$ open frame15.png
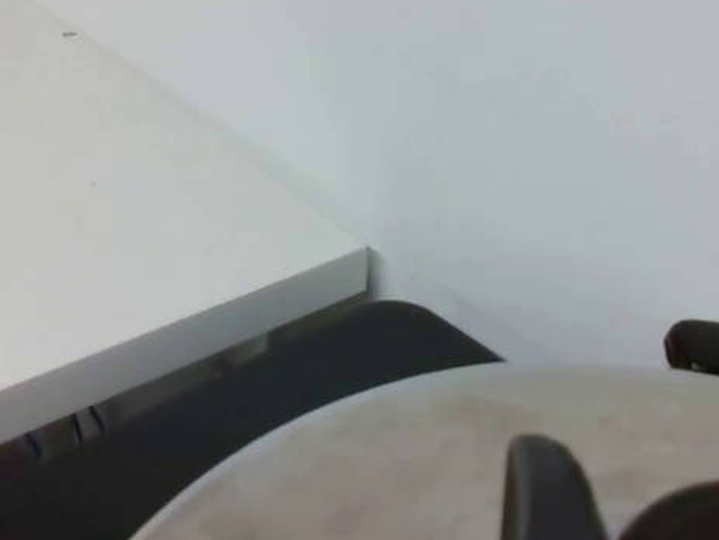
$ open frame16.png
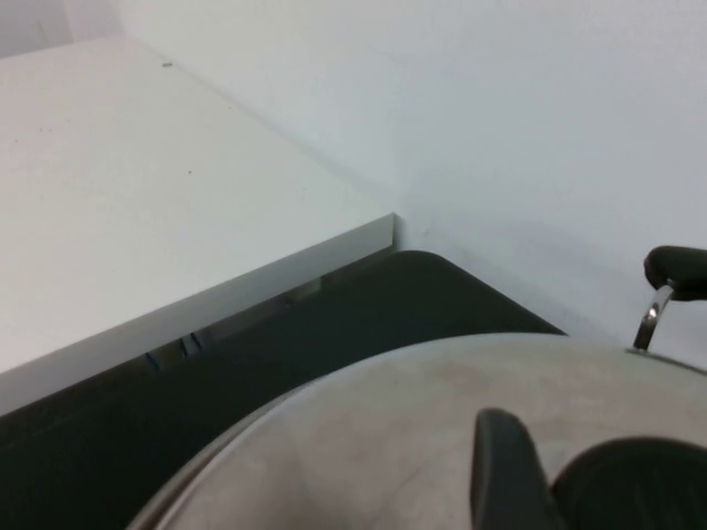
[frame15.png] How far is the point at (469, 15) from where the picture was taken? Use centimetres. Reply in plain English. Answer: Maybe 45.2 centimeters.
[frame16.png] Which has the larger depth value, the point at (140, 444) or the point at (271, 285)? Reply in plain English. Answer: The point at (271, 285), by depth.
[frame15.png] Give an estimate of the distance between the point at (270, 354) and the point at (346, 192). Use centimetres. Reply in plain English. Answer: About 14.1 centimeters.
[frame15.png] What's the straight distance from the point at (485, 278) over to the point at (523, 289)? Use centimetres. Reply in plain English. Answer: The distance is about 2.7 centimeters.
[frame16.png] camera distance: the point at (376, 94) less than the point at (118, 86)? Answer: Yes
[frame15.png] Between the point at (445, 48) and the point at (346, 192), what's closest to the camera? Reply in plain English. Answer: The point at (445, 48) is nearer the lens.
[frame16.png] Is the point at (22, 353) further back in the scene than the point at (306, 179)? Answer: No
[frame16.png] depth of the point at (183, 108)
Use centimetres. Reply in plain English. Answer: 72.6 centimeters.
